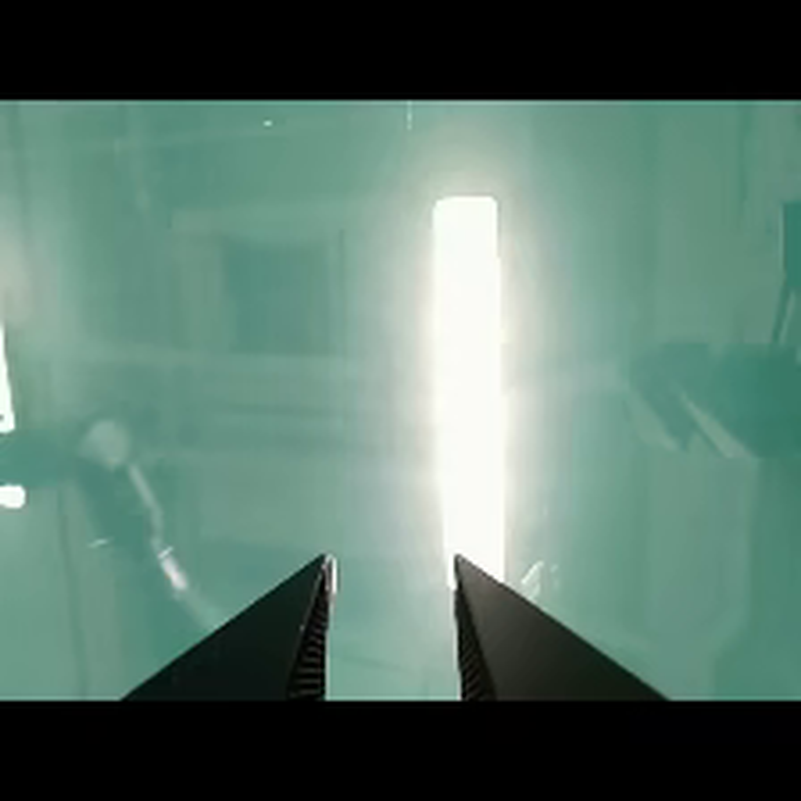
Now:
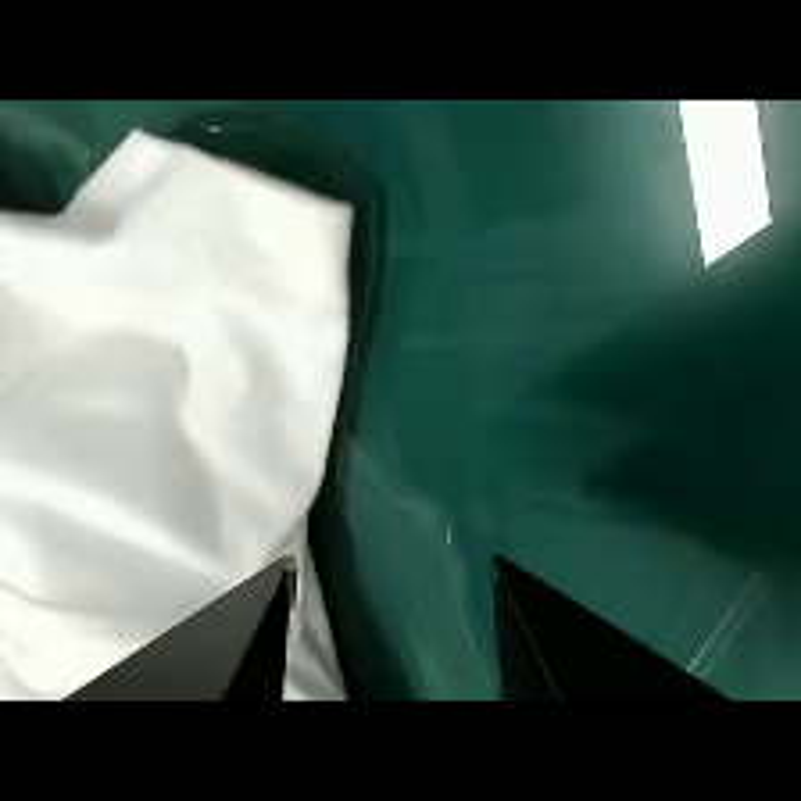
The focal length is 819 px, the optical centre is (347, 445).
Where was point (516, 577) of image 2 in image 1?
on the gripper
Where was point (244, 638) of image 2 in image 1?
on the gripper
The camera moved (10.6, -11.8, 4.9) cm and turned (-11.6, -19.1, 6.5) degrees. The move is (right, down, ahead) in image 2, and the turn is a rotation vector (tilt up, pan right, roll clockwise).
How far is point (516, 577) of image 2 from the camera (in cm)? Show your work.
Match in image 1: it moves with the camera, so can't triangulate
Depth by eye ≈ 17.7 cm
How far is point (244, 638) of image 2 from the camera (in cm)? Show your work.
Match in image 1: it moves with the camera, so can't triangulate
Depth by eye ≈ 15.5 cm
